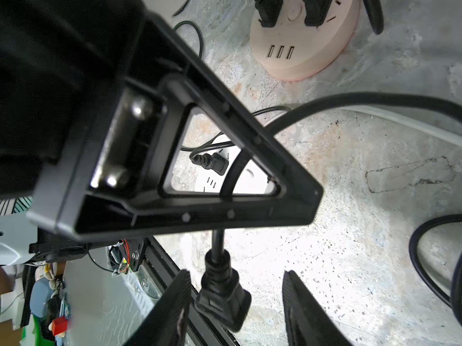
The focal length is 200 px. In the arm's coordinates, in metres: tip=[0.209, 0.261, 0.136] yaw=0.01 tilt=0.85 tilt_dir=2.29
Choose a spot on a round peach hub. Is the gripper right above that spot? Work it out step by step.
Round peach hub: at (303, 39)
Where the gripper would land: (234, 282)
Error right in the picture: about 0.012 m
Error up in the picture: about 0.184 m
Picture right, in the arm's axes = (cos(yaw), sin(yaw)) = (cos(0.01), sin(0.01)) = (1.000, 0.010)
Picture up, in the arm's axes = (-sin(yaw), cos(yaw)) = (-0.010, 1.000)
Move = error right * picture right + error up * picture up = 0.012 * (1.000, 0.010) + 0.184 * (-0.010, 1.000) = (0.010, 0.184) m
Goal = tip + move = (0.209, 0.261) + (0.010, 0.184) = (0.219, 0.445) m
Distance to move = sqrt(0.010^2 + 0.184^2) = 0.184 m
Lined up (within 0.02 m)? 0.184 >= 0.02, so no
